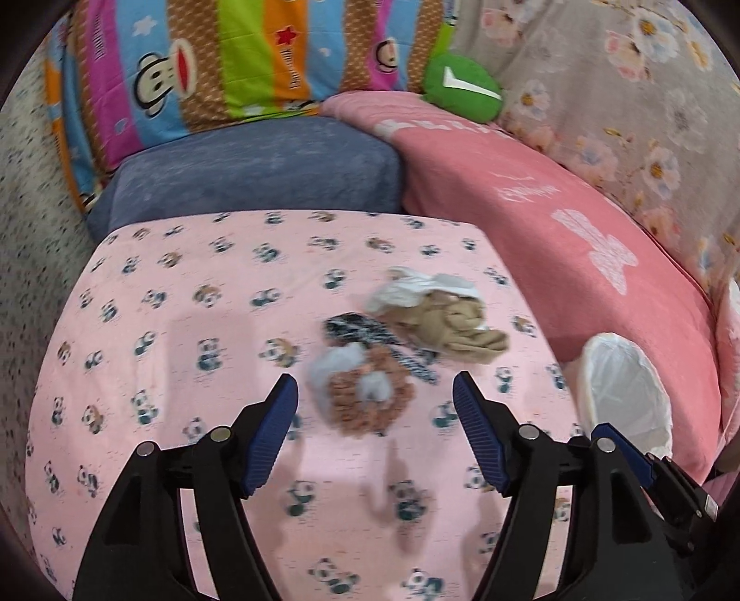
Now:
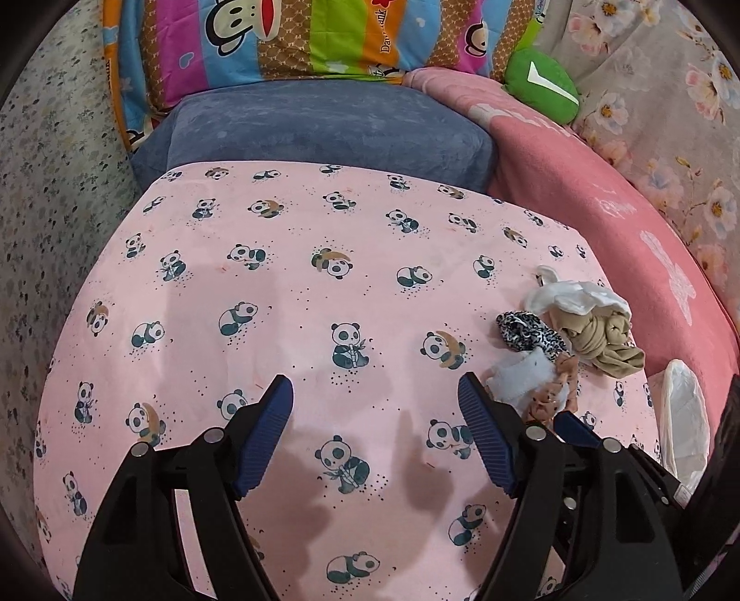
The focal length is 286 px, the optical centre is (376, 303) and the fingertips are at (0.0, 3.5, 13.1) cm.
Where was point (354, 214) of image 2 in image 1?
[231, 254]
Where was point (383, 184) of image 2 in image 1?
[259, 223]
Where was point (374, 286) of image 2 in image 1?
[234, 310]
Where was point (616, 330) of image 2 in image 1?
[459, 316]
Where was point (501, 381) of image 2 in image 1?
[311, 376]
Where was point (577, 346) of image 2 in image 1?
[423, 337]
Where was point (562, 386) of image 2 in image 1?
[362, 374]
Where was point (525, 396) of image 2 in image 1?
[327, 386]
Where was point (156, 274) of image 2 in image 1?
[99, 318]
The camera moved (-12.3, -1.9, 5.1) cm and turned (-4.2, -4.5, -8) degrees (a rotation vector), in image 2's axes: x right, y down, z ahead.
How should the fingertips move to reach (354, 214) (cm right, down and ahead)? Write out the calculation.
In image 1: (231, 254)
Lens distortion: too large to triangulate
Depth by eye ≈ 27.4 cm
Right of the camera ≈ -2.1 cm
Down from the camera ≈ -8.8 cm
Offset = (right, down, depth) - fingertips = (-2.1, -8.8, 27.4) - (0.0, 3.5, 13.1) = (-2.1, -12.3, 14.3) cm
Would closing now pinch that exact spot? no
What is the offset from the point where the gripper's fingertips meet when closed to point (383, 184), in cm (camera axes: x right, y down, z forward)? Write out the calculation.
In image 1: (259, 223)
Lens distortion: too large to triangulate
Depth by eye ≈ 31.5 cm
Right of the camera ≈ 0.9 cm
Down from the camera ≈ -13.9 cm
Offset = (right, down, depth) - fingertips = (0.9, -13.9, 31.5) - (0.0, 3.5, 13.1) = (0.9, -17.4, 18.4) cm
Would closing now pinch that exact spot? no
